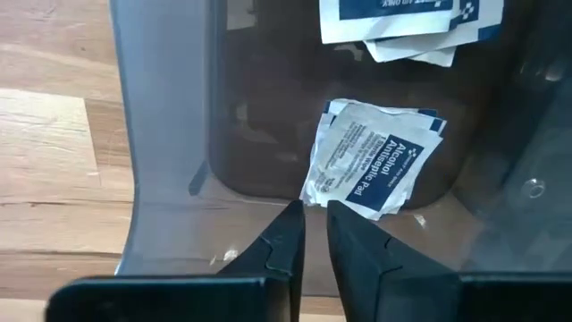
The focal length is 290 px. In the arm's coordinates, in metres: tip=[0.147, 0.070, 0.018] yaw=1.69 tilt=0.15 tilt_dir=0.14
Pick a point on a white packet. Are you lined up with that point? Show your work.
White packet: pixel (371, 168)
Spot straight below the gripper: (315, 177)
Error right in the image ~ 0.026 m
Error up in the image ~ 0.003 m
Image right, in the arm's axes = (cos(yaw), sin(yaw)) = (cos(1.69), sin(1.69)) = (-0.119, 0.993)
Image up, in the arm's axes = (-sin(yaw), cos(yaw)) = (-0.993, -0.119)
Move = error right * image right + error up * image up = 0.026 * (-0.119, 0.993) + 0.003 * (-0.993, -0.119) = (-0.006, 0.025) m
Target = tip + move = (0.147, 0.070) + (-0.006, 0.025) = (0.141, 0.095) m
Length of the move = sqrt((-0.006)**2 + 0.025**2) = 0.026 m
Lined up (within 0.02 m)? 0.026 >= 0.02, so no
